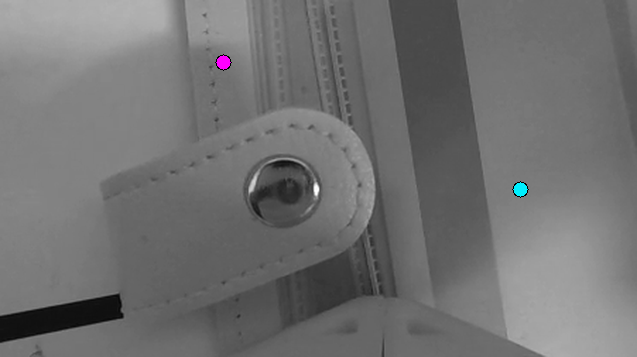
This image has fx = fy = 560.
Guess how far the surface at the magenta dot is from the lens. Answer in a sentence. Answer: From the lens, the surface at the magenta dot is about 3.8 inches away.
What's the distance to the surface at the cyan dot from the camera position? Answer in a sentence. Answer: In this image, the depth of the surface at the cyan dot is roughly 4.0 inches.
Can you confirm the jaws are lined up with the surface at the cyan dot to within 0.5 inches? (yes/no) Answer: No.
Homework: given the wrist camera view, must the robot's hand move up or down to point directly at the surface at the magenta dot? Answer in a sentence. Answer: To be aimed dead at the surface at the magenta dot, I should move in my camera view up.
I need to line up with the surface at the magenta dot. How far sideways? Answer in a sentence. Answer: To be in line with the surface at the magenta dot, the fingertips should slide 1.1 inches to the left.
